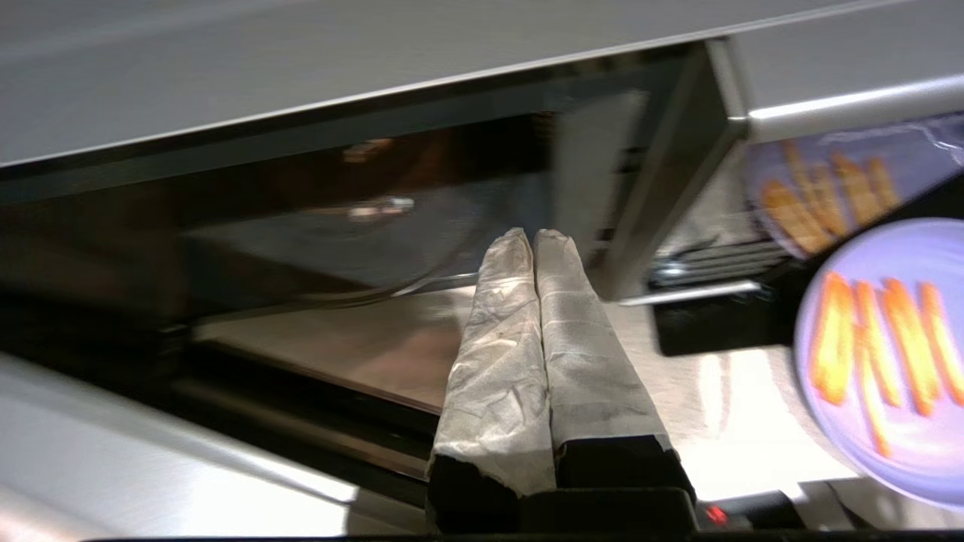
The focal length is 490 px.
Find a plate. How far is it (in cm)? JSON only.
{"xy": [908, 251], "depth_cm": 36.2}
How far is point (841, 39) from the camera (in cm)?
14.2
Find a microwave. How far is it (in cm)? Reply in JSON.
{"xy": [312, 337], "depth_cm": 42.6}
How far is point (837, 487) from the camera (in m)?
0.35
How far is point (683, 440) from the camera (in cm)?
37.1
